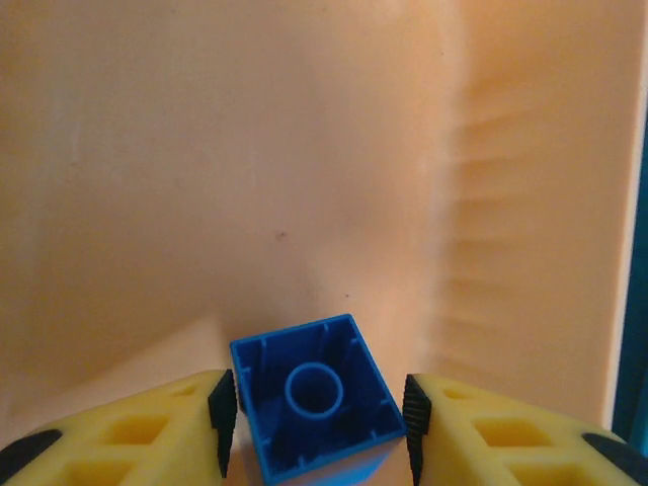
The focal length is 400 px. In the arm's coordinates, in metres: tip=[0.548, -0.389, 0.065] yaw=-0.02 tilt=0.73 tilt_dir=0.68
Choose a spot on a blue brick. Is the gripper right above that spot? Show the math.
Blue brick: at (304, 391)
Where the gripper would land: (314, 388)
Error right in the picture ≈ 0.000 m
Error up in the picture ≈ -0.002 m
Picture right, in the arm's axes = (cos(yaw), sin(yaw)) = (cos(-0.02), sin(-0.02)) = (1.000, -0.020)
Picture up, in the arm's axes = (-sin(yaw), cos(yaw)) = (0.020, 1.000)
Move = error right × picture right + error up × picture up = 0.000 × (1.000, -0.020) + (-0.002) × (0.020, 1.000) = (0.000, -0.002) m
Goal = tip + move = (0.548, -0.389) + (0.000, -0.002) = (0.548, -0.391) m
Length of the move = √(0.000² + (-0.002)²) = 0.002 m
Lined up (within 0.02 m)? 0.002 < 0.02, so yes
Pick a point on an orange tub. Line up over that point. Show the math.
Orange tub: at (203, 182)
Where the gripper would land: (314, 388)
Error right in the picture ≈ -0.017 m
Error up in the picture ≈ 0.052 m
Picture right, in the arm's axes = (cos(yaw), sin(yaw)) = (cos(-0.02), sin(-0.02)) = (1.000, -0.020)
Picture up, in the arm's axes = (-sin(yaw), cos(yaw)) = (0.020, 1.000)
Move = error right × picture right + error up × picture up = -0.017 × (1.000, -0.020) + 0.052 × (0.020, 1.000) = (-0.016, 0.052) m
Goal = tip + move = (0.548, -0.389) + (-0.016, 0.052) = (0.532, -0.337) m
Length of the move = √((-0.016)² + 0.052²) = 0.054 m
Lined up already (within 0.02 m)? 0.054 ≥ 0.02, so no
